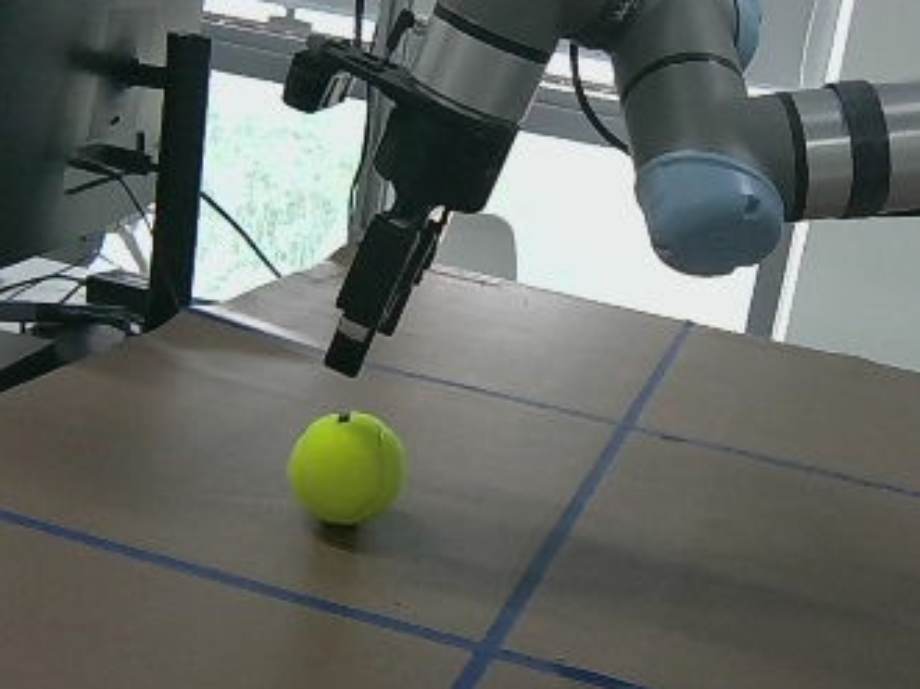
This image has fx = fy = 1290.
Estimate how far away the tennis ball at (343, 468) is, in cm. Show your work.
Real size ≈ 6.8 cm
Edges: (287, 468), (404, 468)
Size in the image = 404 − 287 = 117 px
Depth = focal length × real size / size in the image = 1290 × 6.8 / 117 = 75.0 cm
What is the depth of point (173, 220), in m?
1.218
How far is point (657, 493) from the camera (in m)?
0.920
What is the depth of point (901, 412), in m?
1.226
